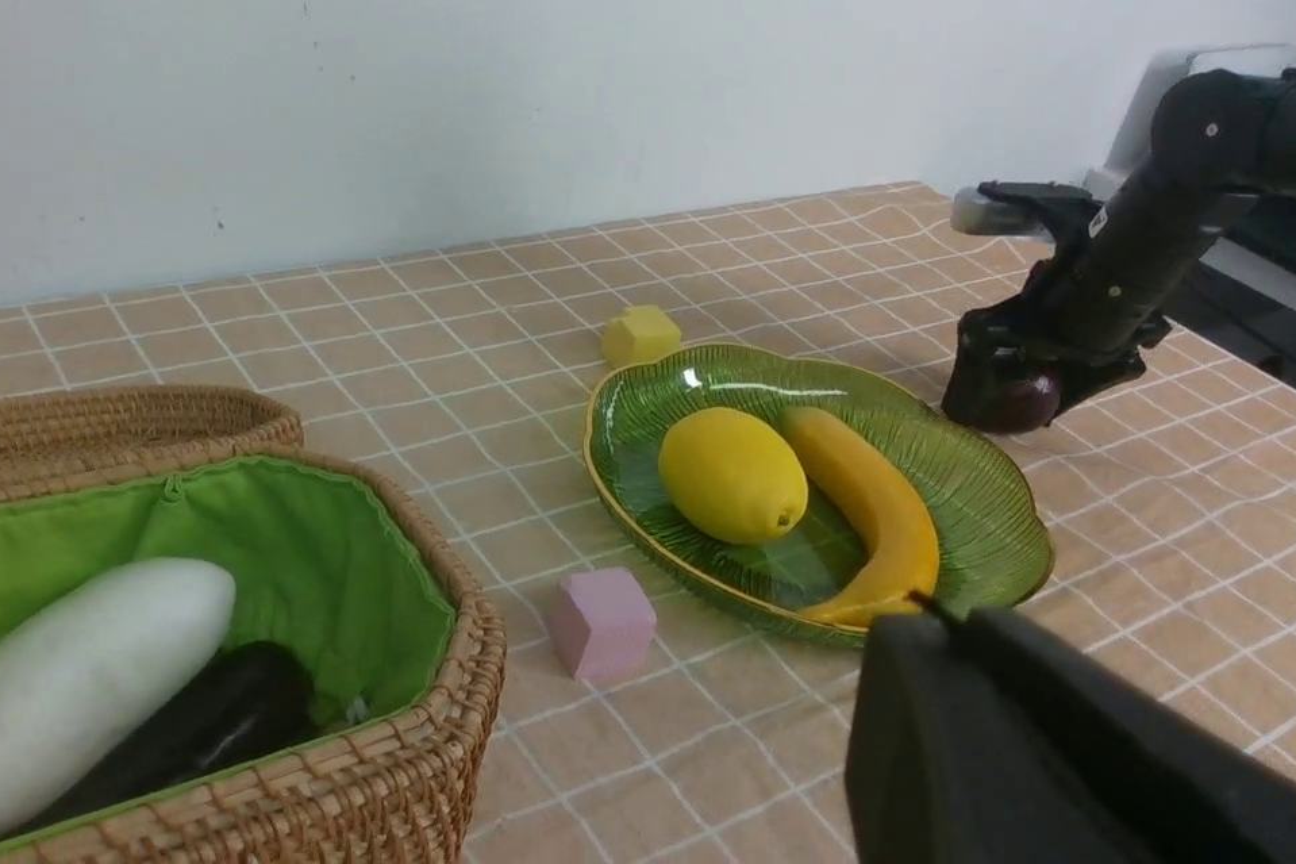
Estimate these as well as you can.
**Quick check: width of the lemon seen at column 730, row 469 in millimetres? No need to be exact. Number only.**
79

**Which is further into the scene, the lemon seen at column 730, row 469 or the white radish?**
lemon

